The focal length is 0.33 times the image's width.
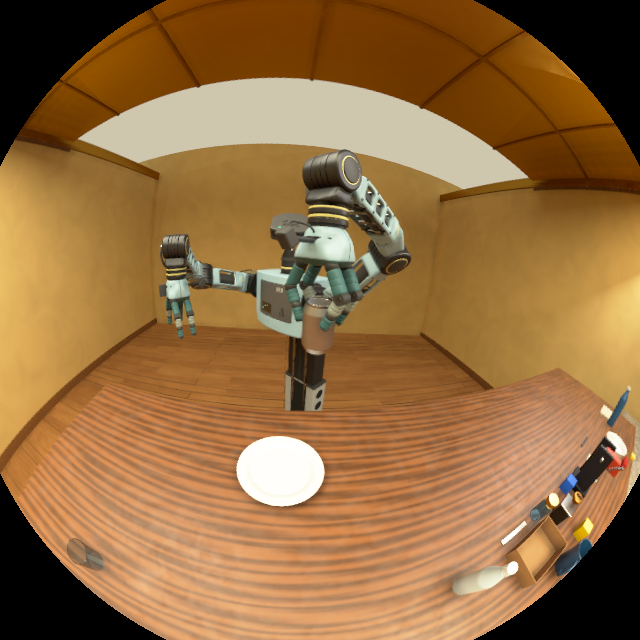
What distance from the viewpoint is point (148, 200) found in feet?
8.846

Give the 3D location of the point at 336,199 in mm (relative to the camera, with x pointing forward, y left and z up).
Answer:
(247, -21, 156)

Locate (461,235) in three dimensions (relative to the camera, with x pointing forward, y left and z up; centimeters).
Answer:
(310.5, -258.9, 154.6)

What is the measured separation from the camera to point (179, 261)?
1.486ft

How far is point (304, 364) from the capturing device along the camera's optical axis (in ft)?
3.472

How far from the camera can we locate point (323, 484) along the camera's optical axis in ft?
1.464

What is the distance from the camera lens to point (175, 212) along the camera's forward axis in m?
3.073

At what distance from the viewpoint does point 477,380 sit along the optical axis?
268.3 centimetres

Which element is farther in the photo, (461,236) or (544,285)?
(461,236)

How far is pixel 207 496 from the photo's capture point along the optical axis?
349 mm

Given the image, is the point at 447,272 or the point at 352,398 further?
the point at 447,272

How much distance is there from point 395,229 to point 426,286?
436.7 centimetres

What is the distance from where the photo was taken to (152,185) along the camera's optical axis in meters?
2.656

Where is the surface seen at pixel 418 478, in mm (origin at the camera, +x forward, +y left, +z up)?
(452, -284, -457)

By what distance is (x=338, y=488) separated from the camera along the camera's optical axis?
436mm

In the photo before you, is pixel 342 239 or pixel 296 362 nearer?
pixel 342 239

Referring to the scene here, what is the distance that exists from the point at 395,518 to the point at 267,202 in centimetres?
406.2

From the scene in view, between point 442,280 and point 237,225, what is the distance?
4.049 m

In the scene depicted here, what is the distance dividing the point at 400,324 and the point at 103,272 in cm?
560.2

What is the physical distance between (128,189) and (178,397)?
3448mm

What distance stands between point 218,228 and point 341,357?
312.1cm

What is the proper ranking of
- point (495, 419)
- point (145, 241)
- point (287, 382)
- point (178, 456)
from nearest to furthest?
point (178, 456), point (495, 419), point (287, 382), point (145, 241)

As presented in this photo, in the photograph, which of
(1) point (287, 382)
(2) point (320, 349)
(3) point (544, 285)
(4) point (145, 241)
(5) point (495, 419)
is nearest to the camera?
(2) point (320, 349)
